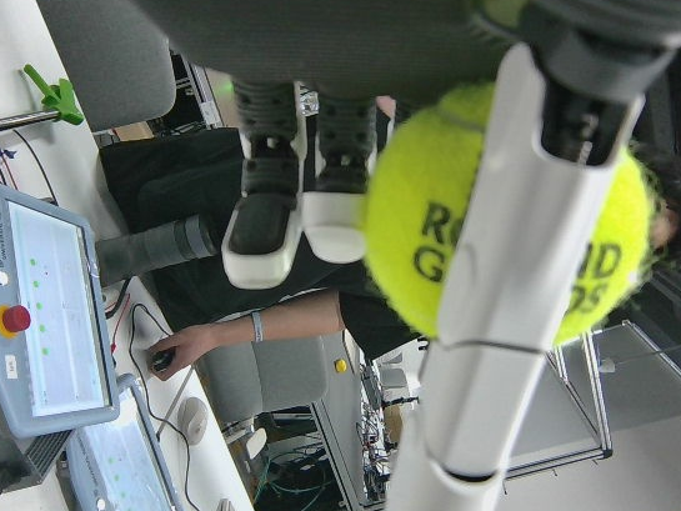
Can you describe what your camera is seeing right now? A robotic hand with white and black fingers is holding a yellow-green tennis ball in a lab, with a person in dark clothes and a desk with tablet-like screens behind it.
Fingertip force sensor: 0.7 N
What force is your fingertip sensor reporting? My fingertip sensor is reporting 0.7 N.
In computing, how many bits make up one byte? Eight bits
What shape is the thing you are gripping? It is round, like a sphere.
In three-dimensional space, how far apart are the surface at 519,105 and the surface at 130,331? 108.2 cm
Depth estimate for the ball at 401,241, please. 13.3 cm
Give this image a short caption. Robot hand gripping a tennis ball
how far away is the surface at 630,179 from the camera in this shot 12.1 cm
What is the direct line distance between the surface at 420,305 and the ball at 401,241? 2.0 cm
